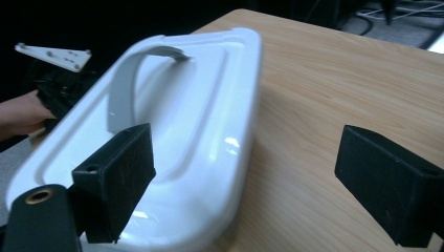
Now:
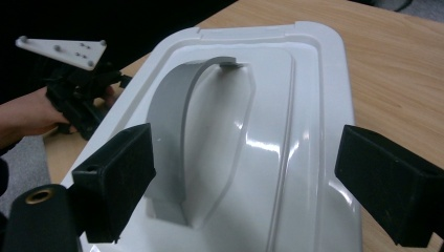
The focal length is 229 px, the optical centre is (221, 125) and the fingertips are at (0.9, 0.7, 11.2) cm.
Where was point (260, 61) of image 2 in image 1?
[203, 55]
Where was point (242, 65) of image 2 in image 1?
[191, 58]
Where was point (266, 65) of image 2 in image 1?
[207, 56]
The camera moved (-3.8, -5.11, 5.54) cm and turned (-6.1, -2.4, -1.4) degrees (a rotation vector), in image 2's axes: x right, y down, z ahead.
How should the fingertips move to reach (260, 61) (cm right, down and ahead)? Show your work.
Match in image 1: (203, 55)
Lens distortion: small
With the camera's turn undone = (203, 55) rotated by (6.1, 2.4, 1.4) degrees = (214, 27)
Parallax in x = 214 - 260 = -46 px
Pixels from centre = 214 - 221 = -7 px
Depth = (focal length * move right - pixels from centre * move ahead) / parallax = (229 * (-3.8) - (-7) * 5.54) / (-46) = (-870.2 - (-38.78)) / (-46) = -831.42 / (-46) = 18.1 cm
Right of the camera = (x - centre x) * depth / focal length = (260 - 221) * 18.1 / 229 = 3.1 cm
Down from the camera = (y - centre y) * depth / focal length = (61 - 125) * 18.1 / 229 = -5.1 cm
Offset = (right, down, depth) - fingertips = (3.1, -5.1, 18.1) - (0.9, 0.7, 11.2) = (2.2, -5.8, 6.9) cm
Between the fingers? no
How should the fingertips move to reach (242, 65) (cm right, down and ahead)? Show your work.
Match in image 1: (191, 58)
Lens distortion: small
With the camera's turn undone = (191, 58) rotated by (6.1, 2.4, 1.4) degrees = (202, 30)
Parallax in x = 202 - 242 = -40 px
Pixels from centre = 202 - 221 = -19 px
Depth = (focal length * move right - pixels from centre * move ahead) / parallax = (229 * (-3.8) - (-19) * 5.54) / (-40) = (-870.2 - (-105.26)) / (-40) = -764.94 / (-40) = 19.1 cm
Right of the camera = (x - centre x) * depth / focal length = (242 - 221) * 19.1 / 229 = 1.8 cm
Down from the camera = (y - centre y) * depth / focal length = (65 - 125) * 19.1 / 229 = -5.0 cm
Offset = (right, down, depth) - fingertips = (1.8, -5.0, 19.1) - (0.9, 0.7, 11.2) = (0.9, -5.7, 7.9) cm
Between the fingers? no
